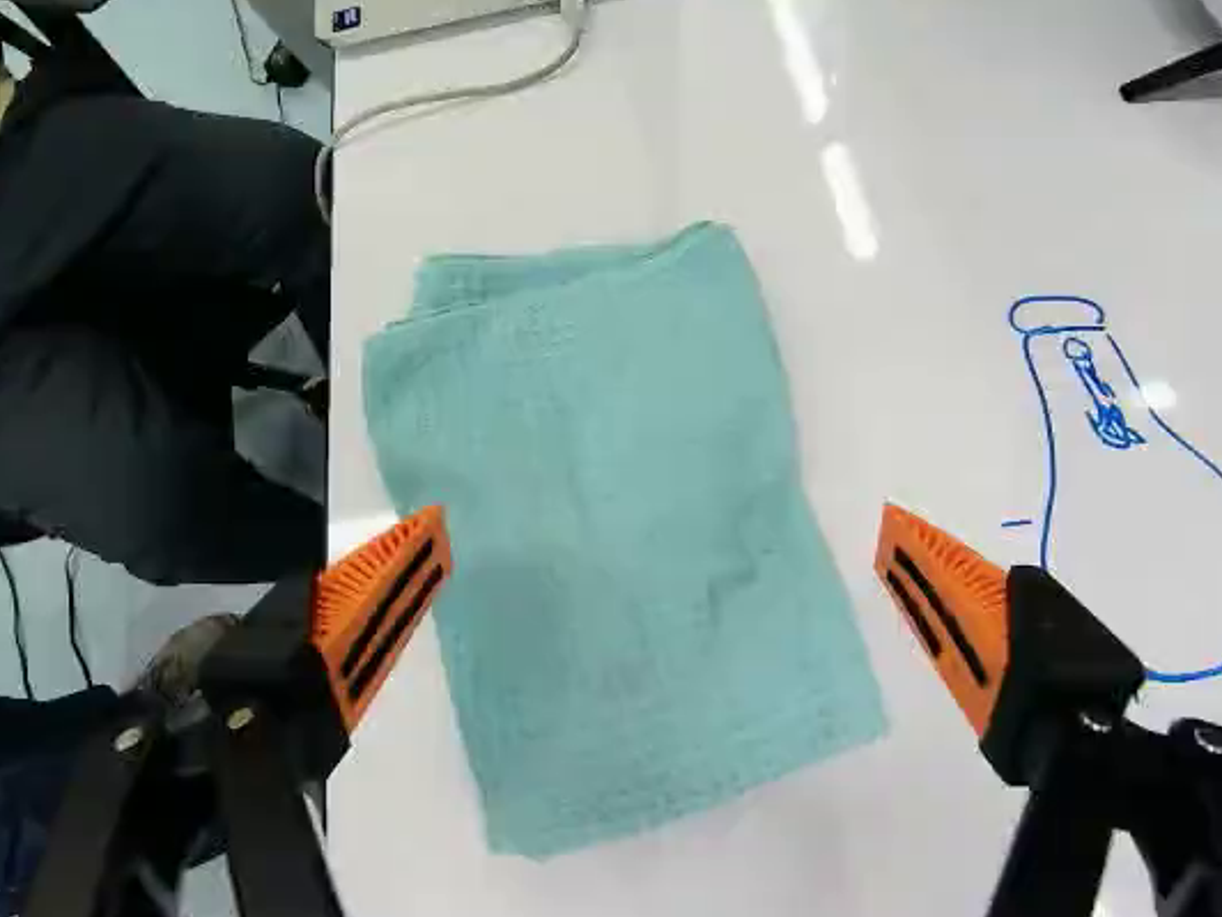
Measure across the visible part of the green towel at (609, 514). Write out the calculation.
Actual span ≈ 24.3 cm
Edges: (534, 255), (696, 809)
Apparent span = √((696 − 534)² + (809 − 255)²) = 577 px
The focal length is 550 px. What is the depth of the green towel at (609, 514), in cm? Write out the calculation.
Depth = focal length × actual span / apparent span = 550 × 24.3 / 577 = 23.2 cm
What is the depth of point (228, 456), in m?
0.57
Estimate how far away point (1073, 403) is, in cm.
24.7
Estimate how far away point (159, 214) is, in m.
0.53
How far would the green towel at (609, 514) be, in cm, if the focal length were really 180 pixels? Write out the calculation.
Depth = focal length × actual span / apparent span = 180 × 24.3 / 577 = 7.6 cm
